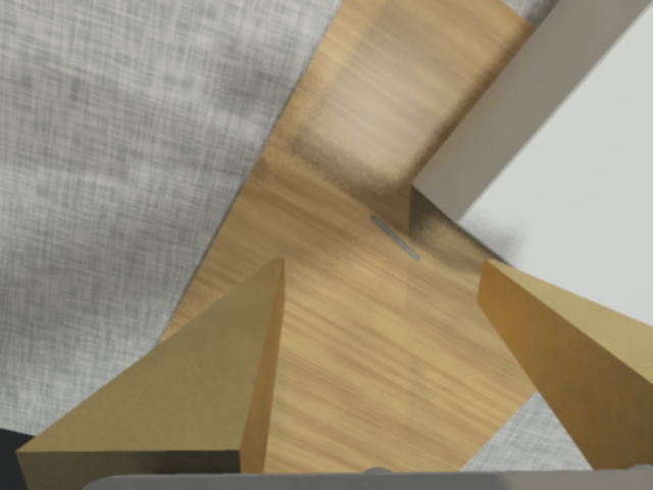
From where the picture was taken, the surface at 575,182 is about 15 cm away.
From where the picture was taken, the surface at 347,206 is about 24 cm away.
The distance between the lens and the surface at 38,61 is 21 cm.
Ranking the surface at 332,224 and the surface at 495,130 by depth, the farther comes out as the surface at 332,224.
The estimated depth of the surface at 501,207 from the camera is 15 cm.
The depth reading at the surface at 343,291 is 26 cm.
